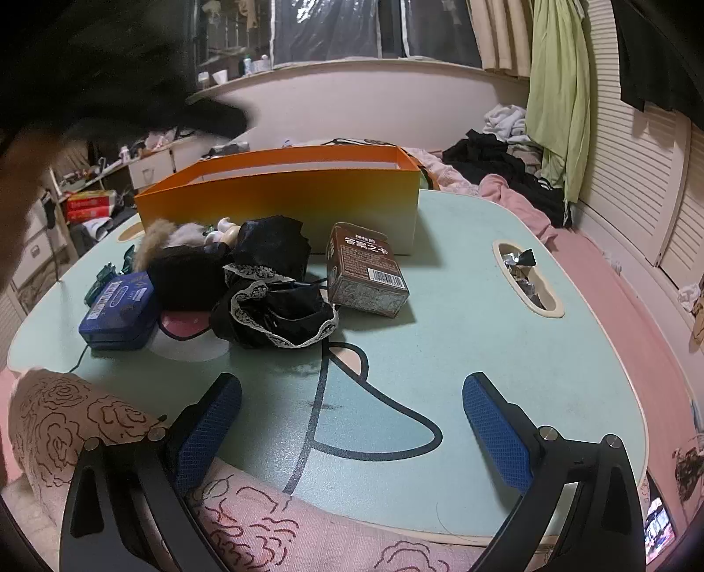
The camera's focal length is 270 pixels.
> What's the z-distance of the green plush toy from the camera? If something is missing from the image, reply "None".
None
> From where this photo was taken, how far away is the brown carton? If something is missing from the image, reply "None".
141 millimeters
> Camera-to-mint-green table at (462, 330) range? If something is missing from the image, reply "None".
145 millimeters
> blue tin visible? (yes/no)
yes
